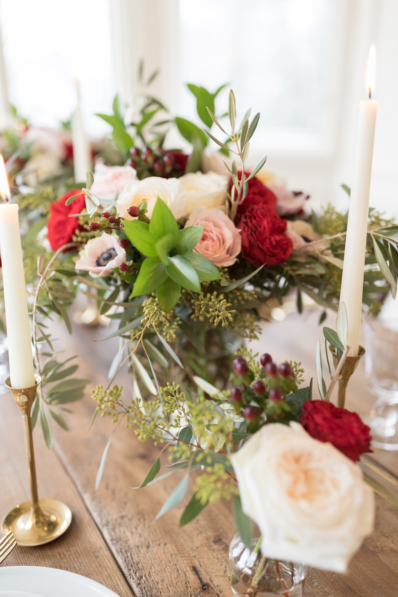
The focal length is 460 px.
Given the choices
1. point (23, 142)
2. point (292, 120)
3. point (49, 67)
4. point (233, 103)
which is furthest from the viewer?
point (292, 120)

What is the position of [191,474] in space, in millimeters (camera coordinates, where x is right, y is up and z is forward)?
(-11, -266, 694)

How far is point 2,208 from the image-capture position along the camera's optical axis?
469 millimetres

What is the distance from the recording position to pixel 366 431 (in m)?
0.37

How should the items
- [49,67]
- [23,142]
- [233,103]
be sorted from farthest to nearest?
[49,67]
[23,142]
[233,103]

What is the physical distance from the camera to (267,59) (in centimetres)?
260

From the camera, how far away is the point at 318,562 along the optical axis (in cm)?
31

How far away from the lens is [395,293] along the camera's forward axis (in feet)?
1.80

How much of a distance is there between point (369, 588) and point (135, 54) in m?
2.60

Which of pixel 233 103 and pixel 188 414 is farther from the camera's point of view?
pixel 233 103

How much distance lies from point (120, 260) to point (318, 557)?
0.37 metres

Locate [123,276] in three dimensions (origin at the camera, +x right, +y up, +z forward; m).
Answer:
(-0.09, 0.03, 0.57)

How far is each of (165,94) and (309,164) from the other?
95 centimetres

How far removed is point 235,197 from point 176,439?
377 mm

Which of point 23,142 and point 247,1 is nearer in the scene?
point 23,142

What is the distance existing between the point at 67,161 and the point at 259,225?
1020 mm

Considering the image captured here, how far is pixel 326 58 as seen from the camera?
8.45 ft

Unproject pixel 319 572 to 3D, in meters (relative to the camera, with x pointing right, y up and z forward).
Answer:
(0.14, -0.32, 0.53)

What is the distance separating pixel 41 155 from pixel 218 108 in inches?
74.1

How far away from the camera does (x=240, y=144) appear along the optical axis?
0.54 m

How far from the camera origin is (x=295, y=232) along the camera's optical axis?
68 centimetres

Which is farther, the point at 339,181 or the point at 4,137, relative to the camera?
the point at 339,181

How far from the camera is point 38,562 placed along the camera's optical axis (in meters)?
0.54
